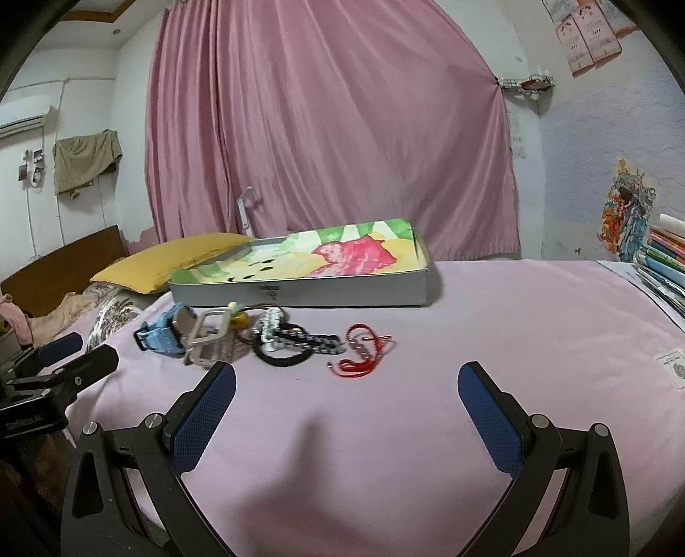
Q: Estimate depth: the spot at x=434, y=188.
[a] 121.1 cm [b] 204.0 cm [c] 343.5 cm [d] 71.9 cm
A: a
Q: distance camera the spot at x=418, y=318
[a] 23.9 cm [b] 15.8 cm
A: a
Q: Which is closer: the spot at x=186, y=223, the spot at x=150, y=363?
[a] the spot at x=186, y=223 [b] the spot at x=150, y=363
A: b
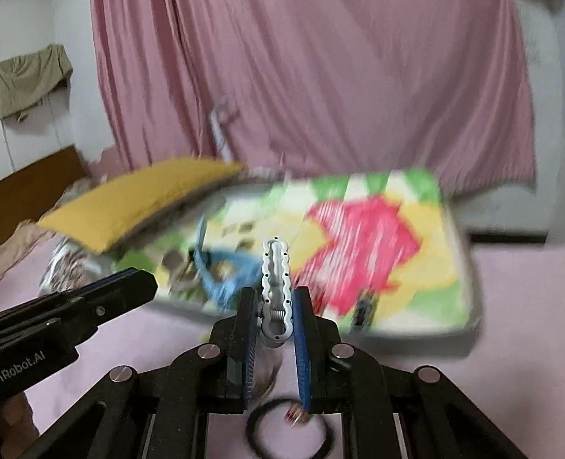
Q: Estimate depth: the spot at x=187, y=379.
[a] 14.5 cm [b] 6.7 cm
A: b
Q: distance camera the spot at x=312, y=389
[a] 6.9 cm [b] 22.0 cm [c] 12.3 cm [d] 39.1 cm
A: a
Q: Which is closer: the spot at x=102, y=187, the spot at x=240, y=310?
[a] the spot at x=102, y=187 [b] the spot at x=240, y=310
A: b
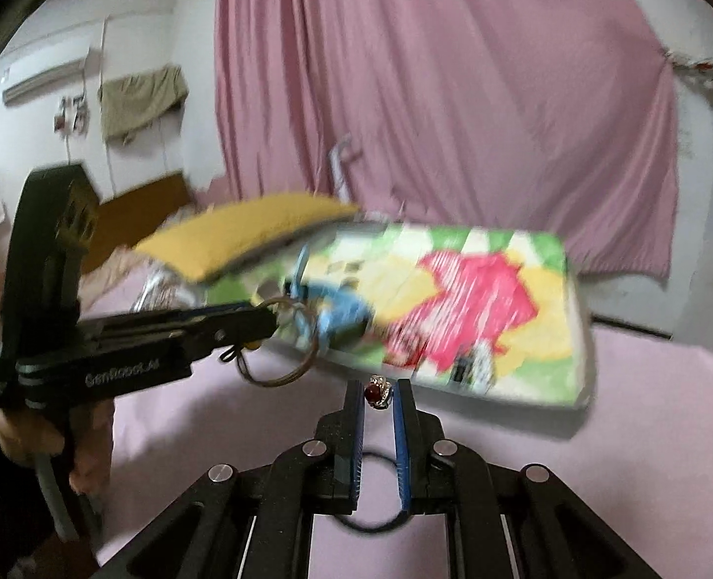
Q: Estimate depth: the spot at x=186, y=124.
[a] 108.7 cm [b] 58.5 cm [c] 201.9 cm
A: c
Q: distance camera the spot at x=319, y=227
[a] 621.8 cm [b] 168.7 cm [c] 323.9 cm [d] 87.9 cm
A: d
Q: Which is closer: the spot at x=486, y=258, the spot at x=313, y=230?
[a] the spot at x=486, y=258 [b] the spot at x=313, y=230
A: a
